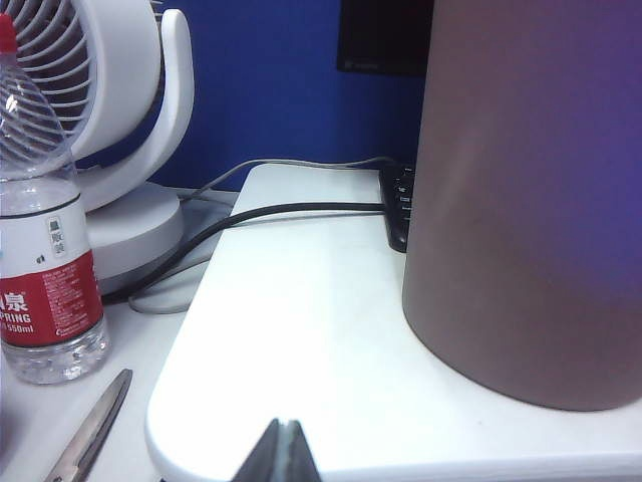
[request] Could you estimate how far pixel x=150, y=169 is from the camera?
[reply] 0.427 m
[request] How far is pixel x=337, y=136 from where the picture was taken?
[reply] 0.622 m
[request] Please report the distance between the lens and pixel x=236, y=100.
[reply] 0.604 m
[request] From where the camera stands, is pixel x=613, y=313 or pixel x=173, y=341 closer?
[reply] pixel x=613, y=313
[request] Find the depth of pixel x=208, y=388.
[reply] 0.243 m
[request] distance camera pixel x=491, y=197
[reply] 0.218 m
